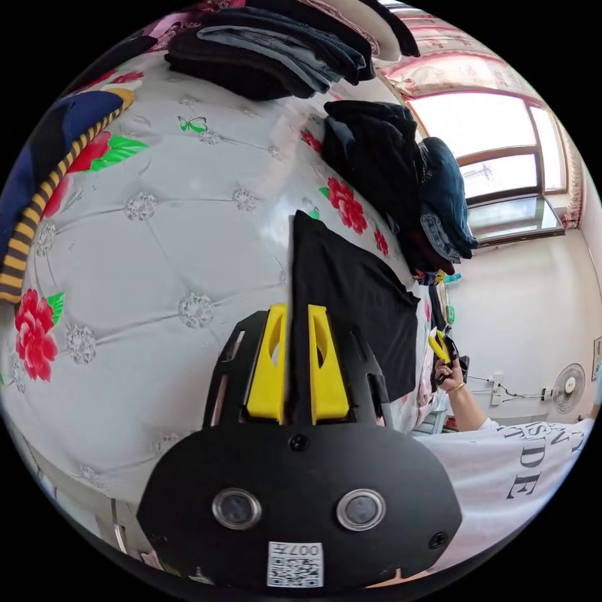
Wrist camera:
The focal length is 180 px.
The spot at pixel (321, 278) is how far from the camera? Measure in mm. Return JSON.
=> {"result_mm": 233}
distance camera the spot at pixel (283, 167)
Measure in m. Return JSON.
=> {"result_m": 0.216}
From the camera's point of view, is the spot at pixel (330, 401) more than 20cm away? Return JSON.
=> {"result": false}
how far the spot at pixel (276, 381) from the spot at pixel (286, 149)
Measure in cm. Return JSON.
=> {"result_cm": 33.4}
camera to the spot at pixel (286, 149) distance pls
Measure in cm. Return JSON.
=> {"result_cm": 22.6}
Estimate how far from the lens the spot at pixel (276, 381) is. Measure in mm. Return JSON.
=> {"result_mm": 72}
